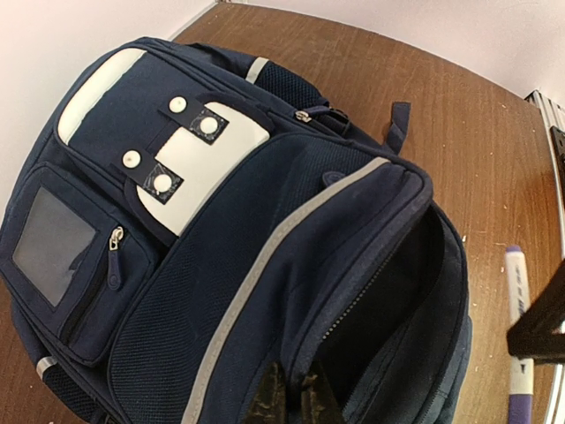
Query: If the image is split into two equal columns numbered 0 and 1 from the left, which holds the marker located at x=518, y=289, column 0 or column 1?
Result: column 1
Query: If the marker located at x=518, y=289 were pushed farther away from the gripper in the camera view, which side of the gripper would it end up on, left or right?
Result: right
